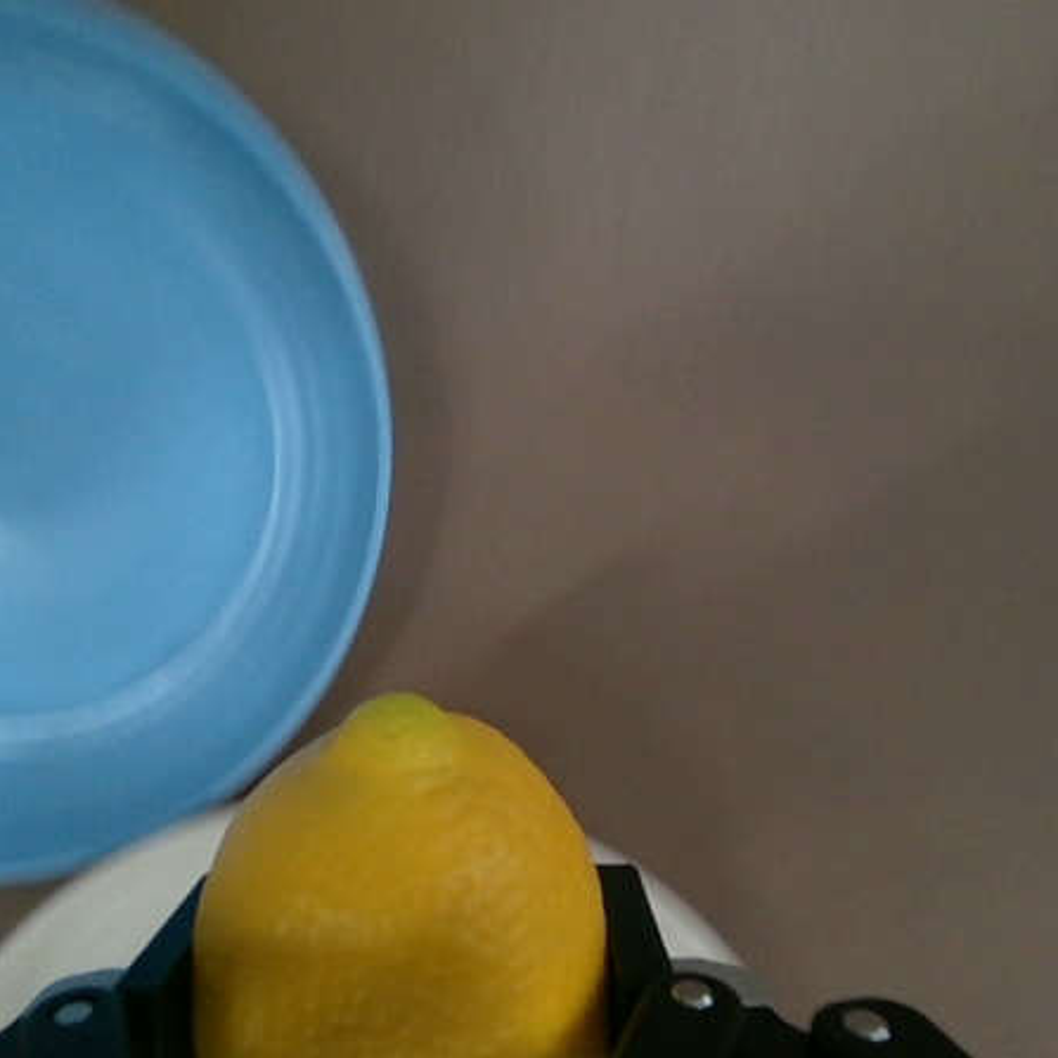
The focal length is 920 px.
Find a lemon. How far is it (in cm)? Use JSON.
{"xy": [401, 933], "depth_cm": 12.0}
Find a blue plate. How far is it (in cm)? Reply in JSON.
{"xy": [53, 436], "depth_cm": 21.5}
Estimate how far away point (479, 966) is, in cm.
12.0
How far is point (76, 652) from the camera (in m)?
0.222
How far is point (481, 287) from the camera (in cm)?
22.6
